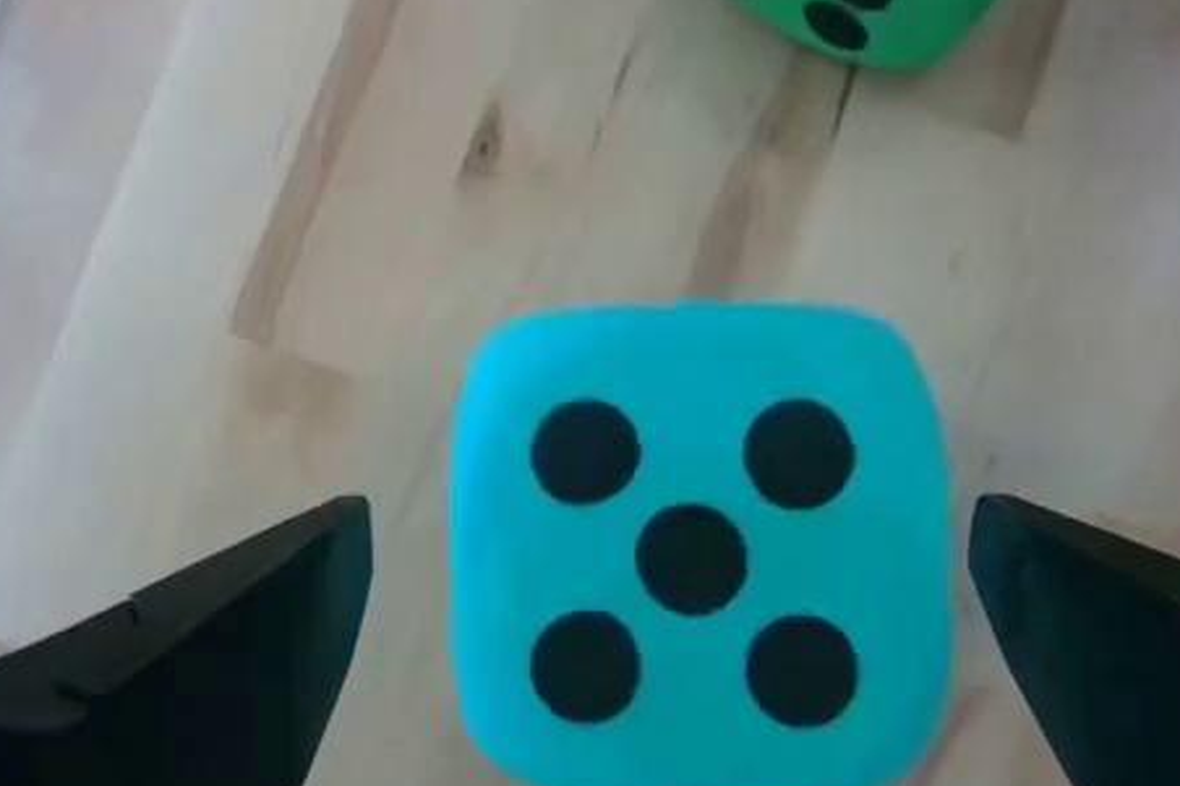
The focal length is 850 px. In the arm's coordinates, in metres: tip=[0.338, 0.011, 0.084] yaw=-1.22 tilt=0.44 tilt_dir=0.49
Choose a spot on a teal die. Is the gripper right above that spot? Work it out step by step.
Teal die: at (695, 557)
Going straight down, the gripper lands at: (675, 514)
Error right in the image ≈ 0.003 m
Error up in the image ≈ -0.006 m
Image right, in the arm's axes = (cos(yaw), sin(yaw)) = (cos(-1.22), sin(-1.22)) = (0.344, -0.939)
Image up, in the arm's axes = (-sin(yaw), cos(yaw)) = (0.939, 0.344)
Move = error right × image right + error up × image up = 0.003 × (0.344, -0.939) + (-0.006) × (0.939, 0.344) = (-0.005, -0.005) m
Target = tip + move = (0.338, 0.011) + (-0.005, -0.005) = (0.333, 0.006) m
Length of the move = √((-0.005)² + (-0.005)²) = 0.007 m
Lined up (within 0.02 m)? 0.007 < 0.02, so yes
